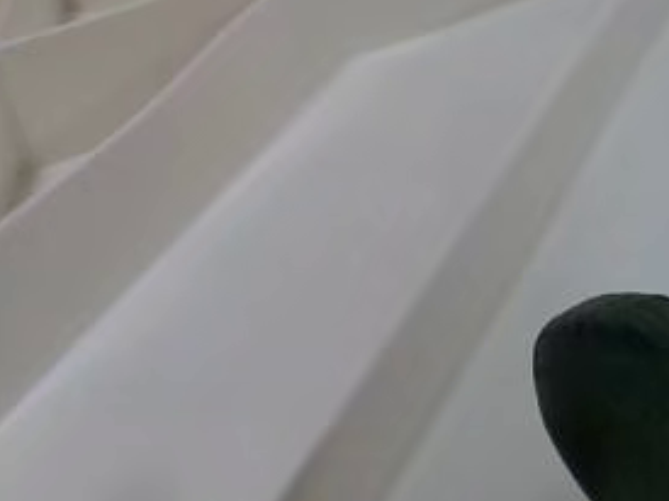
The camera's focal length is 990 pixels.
Which is closer: the surface at x=305, y=159, the surface at x=611, y=241?
Answer: The surface at x=611, y=241 is nearer.
Work out how far the surface at x=159, y=207 is from the camera's viewpoint.
Answer: It's about 7.7 in away.
Does the surface at x=641, y=144 lie beyond 6 in of the camera? Answer yes or no.
Answer: Yes.
Range to the surface at x=161, y=193?
Answer: It's about 7.8 in away.
Tell me the distance from the camera to the surface at x=541, y=385.
Answer: Looks like 4.2 in.
Camera-to-surface at x=658, y=305 range?
Answer: Roughly 3.9 in from the viewpoint.
Determine the distance from the surface at x=611, y=241 to the surface at x=641, y=144.
Answer: ~1.4 in
